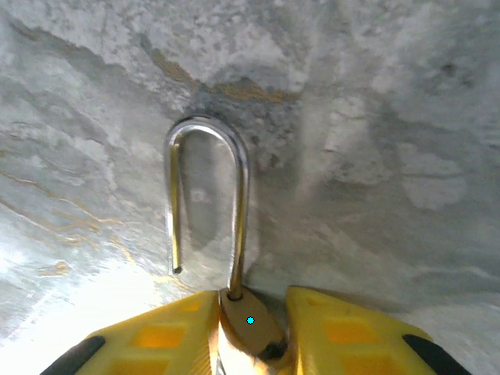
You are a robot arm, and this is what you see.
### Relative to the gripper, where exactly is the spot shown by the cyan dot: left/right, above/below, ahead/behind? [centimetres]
0.1 left, 0.0 down, 0.6 back

